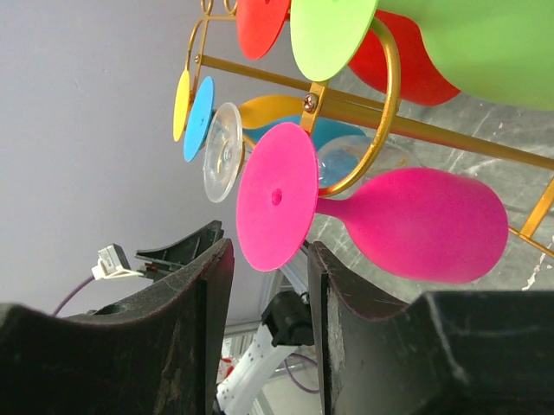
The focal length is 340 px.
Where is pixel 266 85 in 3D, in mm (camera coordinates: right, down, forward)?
(-37, -253, 715)

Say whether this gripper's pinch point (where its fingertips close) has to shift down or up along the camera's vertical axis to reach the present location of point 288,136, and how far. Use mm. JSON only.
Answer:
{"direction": "up", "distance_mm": 52}

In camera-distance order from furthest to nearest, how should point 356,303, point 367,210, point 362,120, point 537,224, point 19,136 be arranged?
1. point 19,136
2. point 537,224
3. point 367,210
4. point 362,120
5. point 356,303

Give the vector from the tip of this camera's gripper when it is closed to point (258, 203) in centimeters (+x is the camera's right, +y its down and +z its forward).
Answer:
(-1.1, -1.8, 4.0)

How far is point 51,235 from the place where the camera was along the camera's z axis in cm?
64.4

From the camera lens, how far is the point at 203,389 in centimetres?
9.4

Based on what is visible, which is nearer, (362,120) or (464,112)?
(362,120)

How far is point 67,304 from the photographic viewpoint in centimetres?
71.3

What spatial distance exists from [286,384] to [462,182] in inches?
37.25

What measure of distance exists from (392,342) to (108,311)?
0.192 feet

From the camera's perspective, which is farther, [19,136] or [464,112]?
[19,136]

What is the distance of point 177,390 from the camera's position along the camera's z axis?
7.1 cm

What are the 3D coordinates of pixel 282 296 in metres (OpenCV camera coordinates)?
(-0.002, 0.160, 0.596)

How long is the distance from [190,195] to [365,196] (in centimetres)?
58.6

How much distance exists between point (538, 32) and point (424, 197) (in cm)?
9.9

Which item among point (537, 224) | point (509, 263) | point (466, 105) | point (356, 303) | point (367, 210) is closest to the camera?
point (356, 303)

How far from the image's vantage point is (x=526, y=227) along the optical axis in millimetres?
373

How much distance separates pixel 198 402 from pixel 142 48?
0.639 meters

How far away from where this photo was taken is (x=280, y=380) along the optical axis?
1.001 metres

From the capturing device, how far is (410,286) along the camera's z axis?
1.687 feet

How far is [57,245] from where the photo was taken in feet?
2.153

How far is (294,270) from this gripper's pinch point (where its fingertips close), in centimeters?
66.0

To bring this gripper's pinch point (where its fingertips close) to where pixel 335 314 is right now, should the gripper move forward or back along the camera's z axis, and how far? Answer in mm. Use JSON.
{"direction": "back", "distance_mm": 72}

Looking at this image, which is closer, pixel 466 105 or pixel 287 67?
pixel 466 105

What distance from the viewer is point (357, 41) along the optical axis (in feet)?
0.415

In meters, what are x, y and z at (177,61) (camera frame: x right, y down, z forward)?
(-0.196, -0.264, 0.624)

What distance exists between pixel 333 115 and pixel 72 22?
570 millimetres
